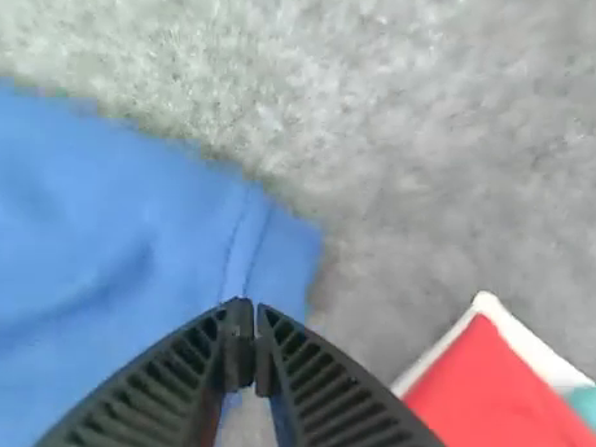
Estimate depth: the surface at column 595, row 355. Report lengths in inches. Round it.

roughly 9 in

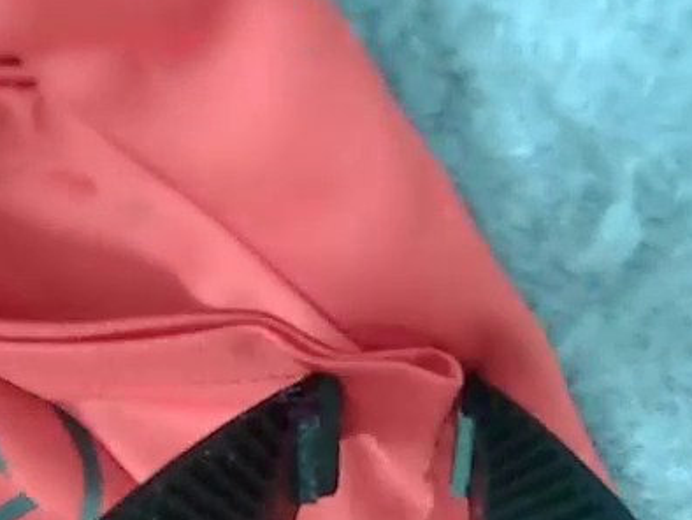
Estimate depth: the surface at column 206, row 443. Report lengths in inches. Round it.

roughly 4 in

